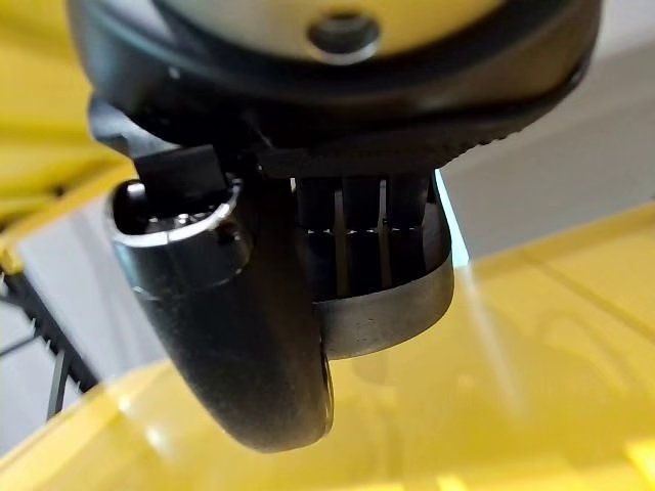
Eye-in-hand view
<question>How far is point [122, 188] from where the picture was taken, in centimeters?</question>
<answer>6.0 centimeters.</answer>
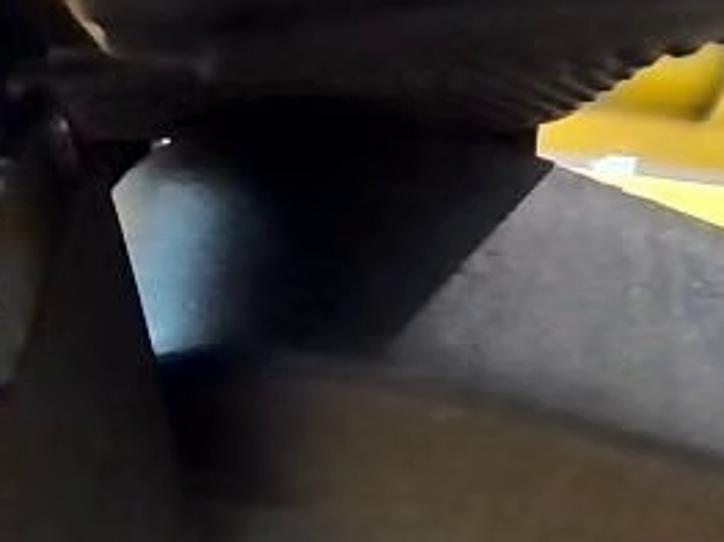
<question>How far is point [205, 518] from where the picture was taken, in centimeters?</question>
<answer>8.5 centimeters.</answer>
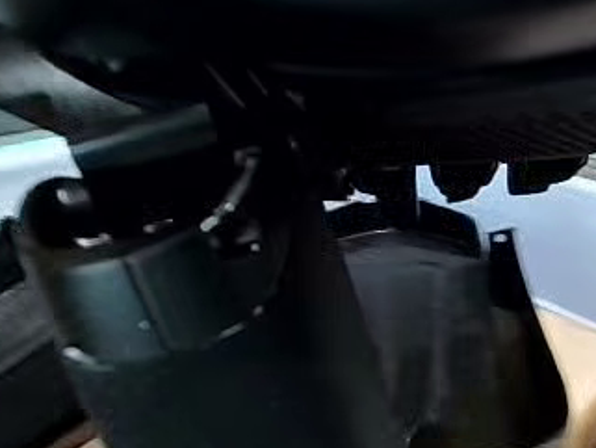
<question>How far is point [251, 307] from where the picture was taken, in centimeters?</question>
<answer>6.4 centimeters.</answer>
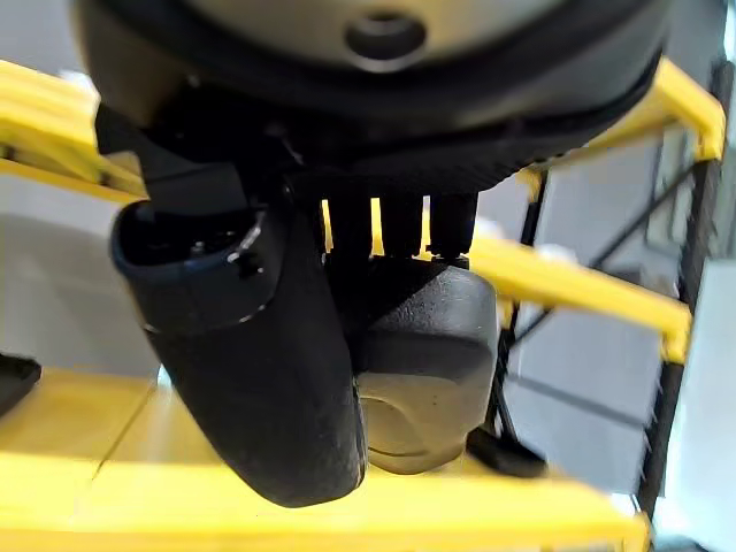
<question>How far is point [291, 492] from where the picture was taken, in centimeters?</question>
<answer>9.9 centimeters.</answer>
